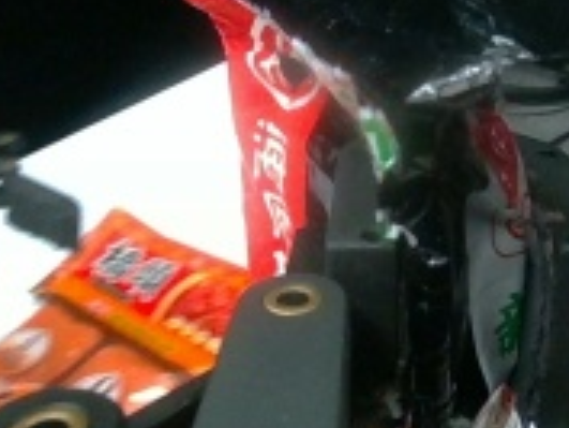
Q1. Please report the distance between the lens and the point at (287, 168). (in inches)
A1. Depth: 6.4 inches.

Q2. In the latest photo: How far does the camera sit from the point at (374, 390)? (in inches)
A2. I'd say 3.1 inches.

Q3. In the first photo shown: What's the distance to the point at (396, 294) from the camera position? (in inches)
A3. Maybe 3.0 inches.

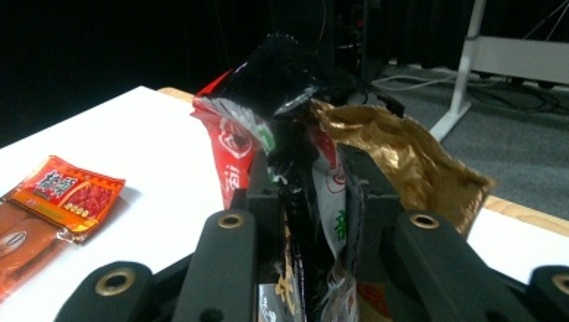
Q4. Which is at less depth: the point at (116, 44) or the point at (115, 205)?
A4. The point at (115, 205) is nearer.

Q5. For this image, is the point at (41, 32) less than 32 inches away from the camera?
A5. No

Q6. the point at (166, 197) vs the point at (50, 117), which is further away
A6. That's the point at (50, 117).

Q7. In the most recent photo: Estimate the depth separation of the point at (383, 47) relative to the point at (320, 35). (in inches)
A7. 21.8 inches.

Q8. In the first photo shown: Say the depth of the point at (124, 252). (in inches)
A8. Looks like 20.8 inches.

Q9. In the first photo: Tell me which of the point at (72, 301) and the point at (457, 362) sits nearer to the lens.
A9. The point at (457, 362) is the nearer one.

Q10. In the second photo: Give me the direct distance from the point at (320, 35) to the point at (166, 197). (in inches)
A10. It comes to 50.5 inches.

